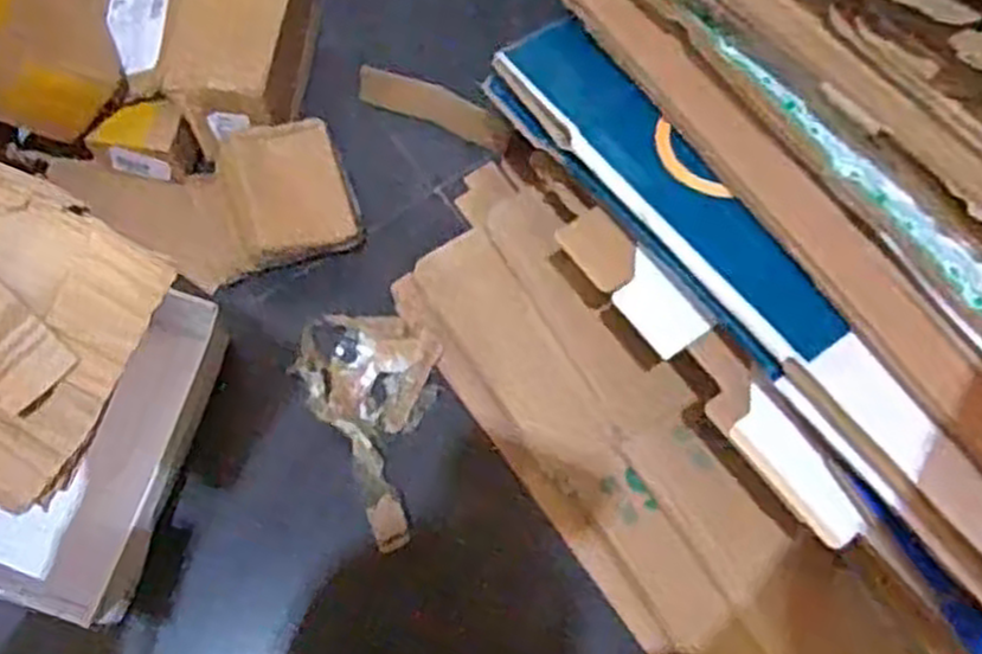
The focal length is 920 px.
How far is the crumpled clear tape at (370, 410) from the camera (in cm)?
81.6
